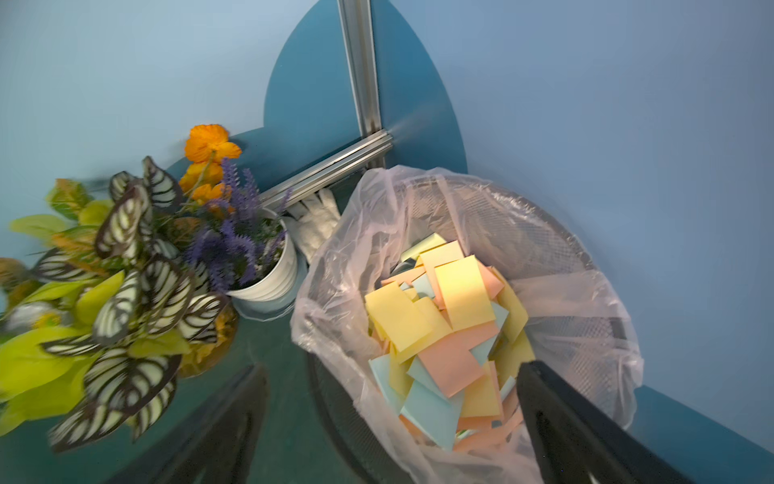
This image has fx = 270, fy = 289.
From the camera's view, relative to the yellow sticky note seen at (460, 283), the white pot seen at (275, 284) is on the left.
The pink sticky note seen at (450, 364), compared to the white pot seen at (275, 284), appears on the right side in the image.
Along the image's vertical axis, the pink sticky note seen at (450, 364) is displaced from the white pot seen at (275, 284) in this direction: down.
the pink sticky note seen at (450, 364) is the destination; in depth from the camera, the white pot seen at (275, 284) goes closer
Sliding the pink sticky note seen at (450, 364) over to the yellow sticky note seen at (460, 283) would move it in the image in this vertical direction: up.
